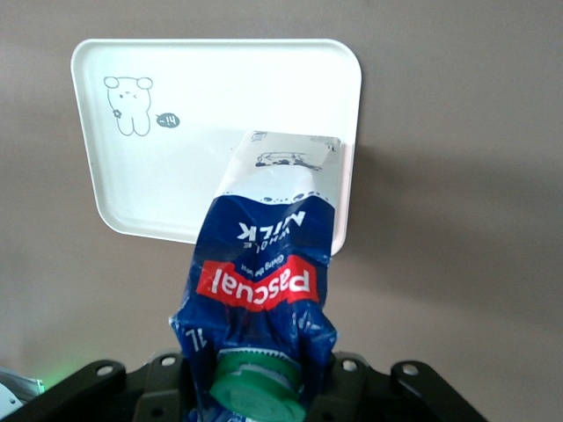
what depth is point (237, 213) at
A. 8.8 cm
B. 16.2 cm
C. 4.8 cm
B
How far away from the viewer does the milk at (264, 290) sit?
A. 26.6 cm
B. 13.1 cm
B
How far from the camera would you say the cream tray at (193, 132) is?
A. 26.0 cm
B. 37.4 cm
B
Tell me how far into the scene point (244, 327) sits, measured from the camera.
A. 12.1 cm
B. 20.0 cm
A
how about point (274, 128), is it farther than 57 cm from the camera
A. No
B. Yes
A
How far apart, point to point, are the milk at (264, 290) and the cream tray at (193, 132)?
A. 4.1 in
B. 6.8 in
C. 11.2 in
C
